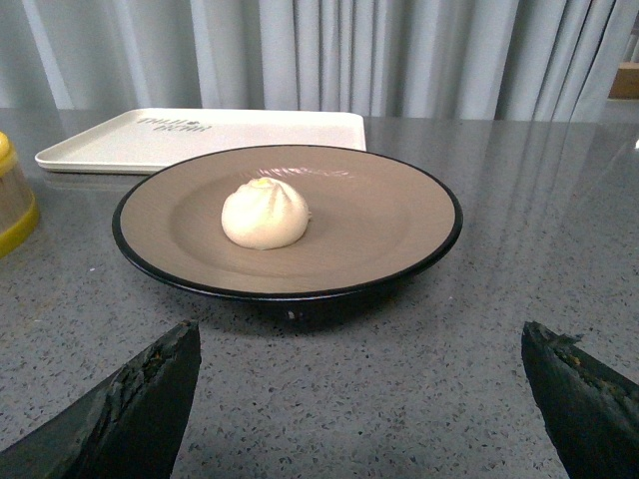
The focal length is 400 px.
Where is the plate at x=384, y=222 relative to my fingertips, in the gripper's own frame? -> 3.9 cm right, then 6.2 cm down, then 18.4 cm forward.
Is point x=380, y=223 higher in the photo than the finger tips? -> Yes.
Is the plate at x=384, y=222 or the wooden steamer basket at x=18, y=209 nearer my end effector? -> The plate.
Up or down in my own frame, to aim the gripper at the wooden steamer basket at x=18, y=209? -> Down.
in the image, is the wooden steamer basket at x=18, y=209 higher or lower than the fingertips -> Higher.
